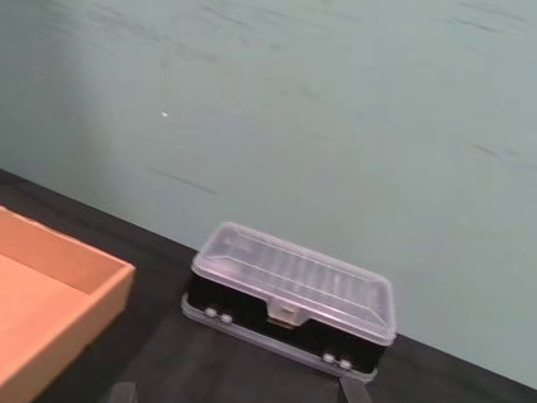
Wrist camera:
What is the longest dimension of the box near (304, 304)?

It comes to about 6.0 inches.

I'd like the distance from the camera to the box near (304, 304).

14.3 inches.

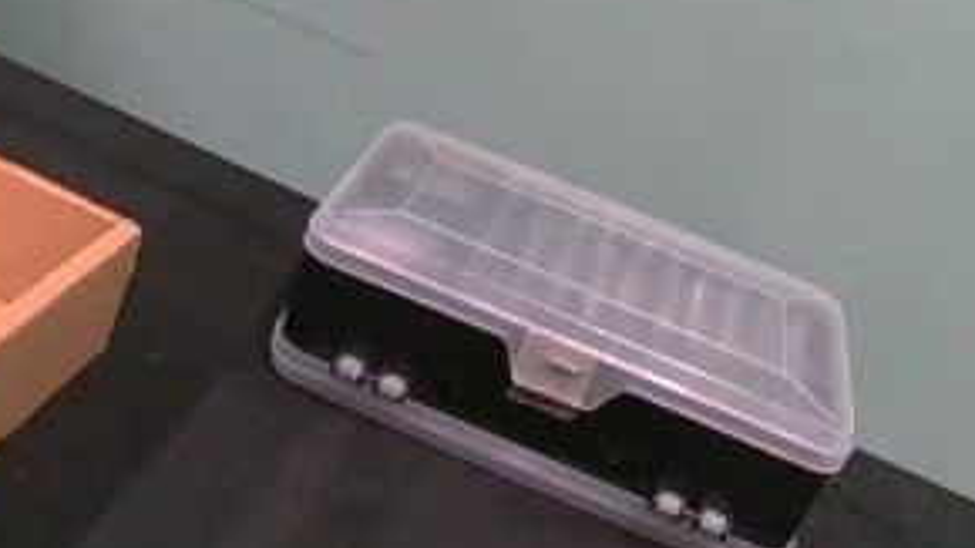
I'd like the distance from the camera to the box near (553, 334).

13.7 inches.

